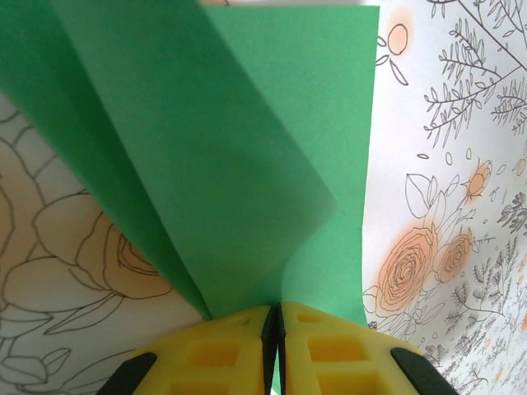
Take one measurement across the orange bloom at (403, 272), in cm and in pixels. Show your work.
Actual span ~ 4.1 cm
Edges: (382, 316), (426, 228)
Span in the image = sqrt((426 - 382)**2 + (316 - 228)**2) = 98 px
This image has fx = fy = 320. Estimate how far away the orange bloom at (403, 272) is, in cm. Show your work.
Depth = focal length * actual span / span in the image = 320 * 4.1 / 98 = 13.4 cm
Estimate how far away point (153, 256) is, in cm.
6.7
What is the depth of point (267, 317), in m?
0.079
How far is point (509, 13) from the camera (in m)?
0.117
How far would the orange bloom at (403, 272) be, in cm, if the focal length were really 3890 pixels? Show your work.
Depth = focal length * actual span / span in the image = 3890 * 4.1 / 98 = 162.7 cm
